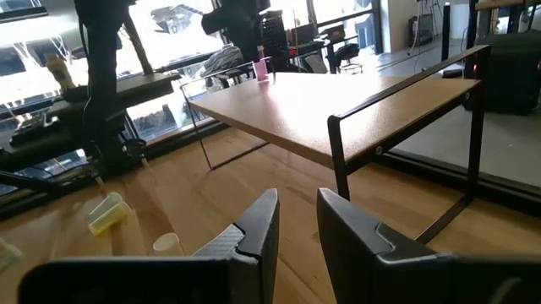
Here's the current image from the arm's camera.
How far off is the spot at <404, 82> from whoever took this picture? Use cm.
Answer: 23 centimeters
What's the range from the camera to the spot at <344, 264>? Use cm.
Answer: 8 centimeters
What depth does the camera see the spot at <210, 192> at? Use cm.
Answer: 49 centimeters
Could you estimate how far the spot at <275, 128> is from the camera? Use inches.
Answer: 11 inches
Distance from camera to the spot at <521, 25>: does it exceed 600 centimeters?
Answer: nope
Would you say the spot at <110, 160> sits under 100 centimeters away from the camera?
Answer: yep
